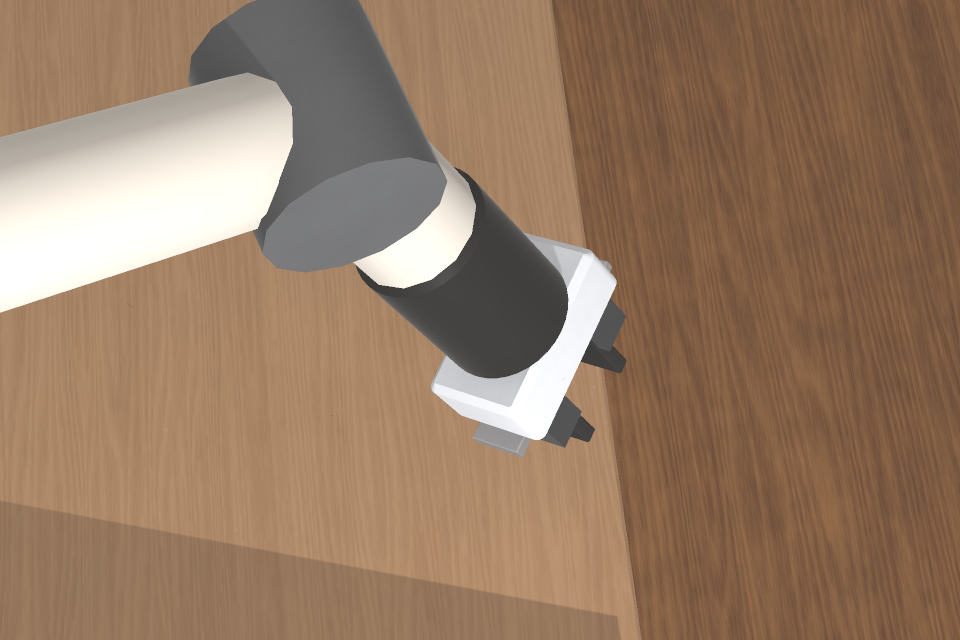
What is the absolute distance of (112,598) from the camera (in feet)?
3.548

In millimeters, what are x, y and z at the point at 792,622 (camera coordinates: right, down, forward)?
(282, 273, 1712)

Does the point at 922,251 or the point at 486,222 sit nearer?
the point at 486,222

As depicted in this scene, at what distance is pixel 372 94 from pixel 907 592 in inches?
48.37

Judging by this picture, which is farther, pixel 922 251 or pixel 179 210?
pixel 922 251

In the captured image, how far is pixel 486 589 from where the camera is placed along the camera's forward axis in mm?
1082

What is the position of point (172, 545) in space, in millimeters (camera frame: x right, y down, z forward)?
(-177, 130, 1094)

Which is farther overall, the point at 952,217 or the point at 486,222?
the point at 952,217

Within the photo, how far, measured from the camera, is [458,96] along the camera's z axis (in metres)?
1.213

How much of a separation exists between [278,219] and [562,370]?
18.7cm

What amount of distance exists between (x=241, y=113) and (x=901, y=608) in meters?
1.252

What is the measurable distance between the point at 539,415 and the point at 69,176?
0.832ft

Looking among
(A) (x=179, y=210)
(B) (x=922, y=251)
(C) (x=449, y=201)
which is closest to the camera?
(A) (x=179, y=210)

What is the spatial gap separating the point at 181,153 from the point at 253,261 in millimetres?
588

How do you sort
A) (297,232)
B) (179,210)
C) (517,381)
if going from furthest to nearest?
(517,381) → (297,232) → (179,210)

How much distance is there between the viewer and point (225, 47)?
2.043 ft

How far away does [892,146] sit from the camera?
190.7 centimetres

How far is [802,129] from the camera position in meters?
1.916

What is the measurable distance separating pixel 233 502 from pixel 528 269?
440mm

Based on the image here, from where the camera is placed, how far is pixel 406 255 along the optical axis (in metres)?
0.666

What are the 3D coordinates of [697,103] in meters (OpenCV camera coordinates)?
(0.221, -0.220, 1.929)

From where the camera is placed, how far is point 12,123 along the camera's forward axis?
1207 mm

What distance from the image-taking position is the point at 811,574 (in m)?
1.730
